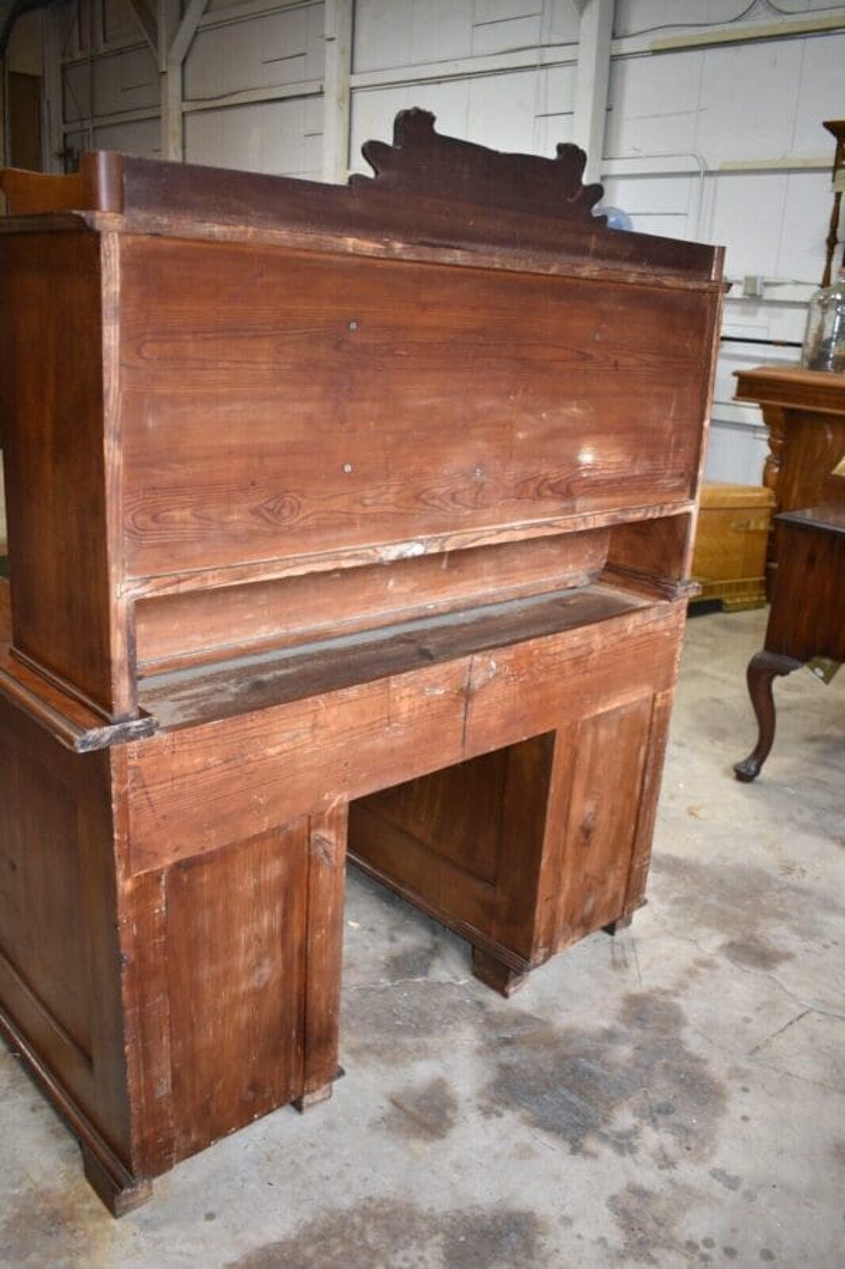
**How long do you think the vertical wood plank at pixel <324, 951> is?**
0.61 m

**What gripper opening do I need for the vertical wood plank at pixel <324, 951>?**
0.07 m

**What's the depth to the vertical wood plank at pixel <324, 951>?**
3.32 m

